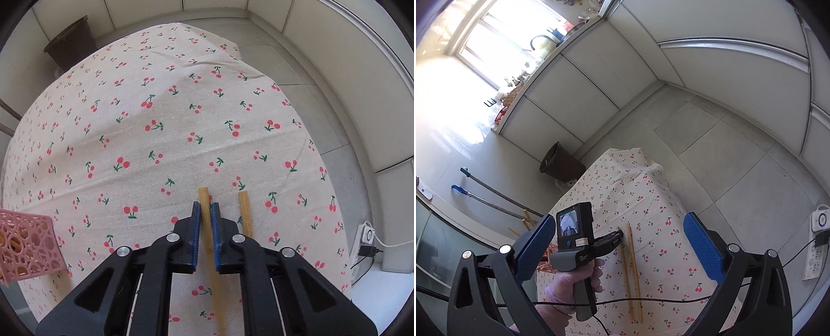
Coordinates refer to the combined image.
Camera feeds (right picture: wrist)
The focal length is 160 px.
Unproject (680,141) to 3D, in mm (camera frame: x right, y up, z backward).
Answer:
(303, 151, -760)

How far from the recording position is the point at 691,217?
99 millimetres

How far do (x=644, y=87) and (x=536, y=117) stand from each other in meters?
0.87

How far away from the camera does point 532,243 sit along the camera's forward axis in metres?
0.08

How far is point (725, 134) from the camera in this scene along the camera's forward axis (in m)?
0.59

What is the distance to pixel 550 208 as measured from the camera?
106.5 centimetres

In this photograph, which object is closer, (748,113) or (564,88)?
(748,113)

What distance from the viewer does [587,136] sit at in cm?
127.8

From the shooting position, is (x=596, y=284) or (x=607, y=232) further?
(x=607, y=232)

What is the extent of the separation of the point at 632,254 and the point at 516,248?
0.30 meters

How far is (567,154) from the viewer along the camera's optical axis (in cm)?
111.8

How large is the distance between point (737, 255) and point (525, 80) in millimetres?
1689

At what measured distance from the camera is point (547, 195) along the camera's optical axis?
3.706 ft

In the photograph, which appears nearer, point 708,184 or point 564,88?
point 708,184

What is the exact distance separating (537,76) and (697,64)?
1002 millimetres

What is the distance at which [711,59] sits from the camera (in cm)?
39.2

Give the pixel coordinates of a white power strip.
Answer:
[813,265]

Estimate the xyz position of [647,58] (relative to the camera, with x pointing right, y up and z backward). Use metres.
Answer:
(0.187, 0.780, -0.895)

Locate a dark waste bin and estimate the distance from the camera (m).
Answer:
[560, 163], 1.062 m
